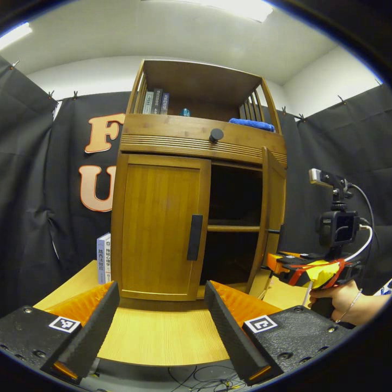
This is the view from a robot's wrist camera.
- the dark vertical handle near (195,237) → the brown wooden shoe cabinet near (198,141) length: 317 millimetres
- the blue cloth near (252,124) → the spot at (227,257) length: 773 millimetres
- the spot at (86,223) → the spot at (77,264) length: 369 millimetres
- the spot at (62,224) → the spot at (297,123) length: 1988 millimetres
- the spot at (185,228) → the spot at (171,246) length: 74 millimetres
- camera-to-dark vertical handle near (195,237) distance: 459 millimetres
